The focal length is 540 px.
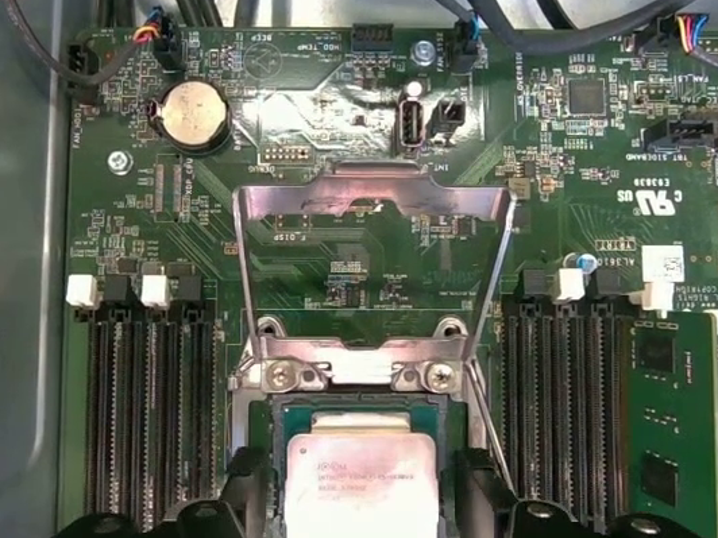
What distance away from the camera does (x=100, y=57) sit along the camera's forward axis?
0.162 meters

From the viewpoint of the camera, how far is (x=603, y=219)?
17.0cm

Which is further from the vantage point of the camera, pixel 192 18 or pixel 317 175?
pixel 192 18

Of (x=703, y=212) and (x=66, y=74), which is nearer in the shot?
(x=66, y=74)

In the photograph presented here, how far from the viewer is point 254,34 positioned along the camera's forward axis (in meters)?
0.166

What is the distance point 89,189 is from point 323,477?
11.1 centimetres

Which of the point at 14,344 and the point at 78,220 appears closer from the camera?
the point at 14,344

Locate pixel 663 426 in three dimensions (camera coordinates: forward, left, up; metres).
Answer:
(0.147, -0.081, -0.042)

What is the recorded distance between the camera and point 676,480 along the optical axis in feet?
0.468

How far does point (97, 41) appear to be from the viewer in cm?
16.2

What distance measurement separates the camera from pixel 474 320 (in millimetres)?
165

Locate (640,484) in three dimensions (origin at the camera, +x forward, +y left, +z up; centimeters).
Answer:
(15.4, -7.8, -6.0)

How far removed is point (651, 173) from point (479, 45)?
2.64 inches

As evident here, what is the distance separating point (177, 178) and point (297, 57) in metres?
0.054

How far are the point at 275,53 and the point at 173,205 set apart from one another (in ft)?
0.190

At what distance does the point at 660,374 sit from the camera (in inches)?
5.84

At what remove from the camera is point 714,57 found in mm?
158

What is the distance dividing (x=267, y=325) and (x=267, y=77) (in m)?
0.077

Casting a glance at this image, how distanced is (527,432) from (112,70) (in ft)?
0.525

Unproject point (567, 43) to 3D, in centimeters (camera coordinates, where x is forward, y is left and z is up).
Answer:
(16.3, -6.3, 6.8)

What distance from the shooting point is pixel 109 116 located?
161 mm
